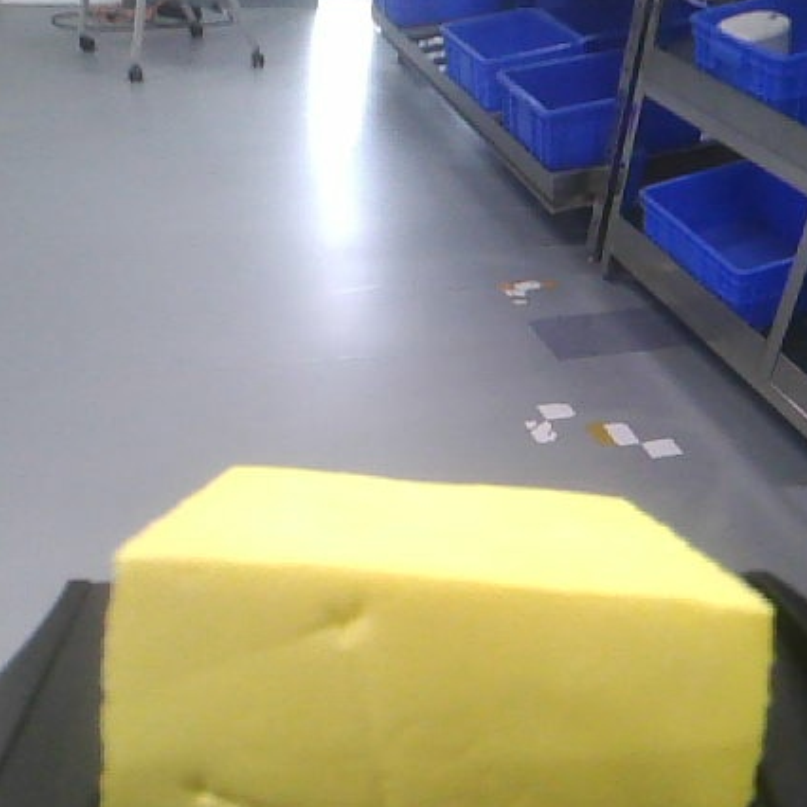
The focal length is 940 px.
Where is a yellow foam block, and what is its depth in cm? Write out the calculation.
Location: (366, 673)
Edges: (105, 669), (768, 669)
Span in the image = 768 − 105 = 663 px
Physical span ≈ 5.4 cm
Distance = focal length × physical span / span in the image = 940 × 5.4 / 663 = 7.7 cm
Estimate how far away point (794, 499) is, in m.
1.653
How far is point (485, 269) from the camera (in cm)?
234.3
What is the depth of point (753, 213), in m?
2.170
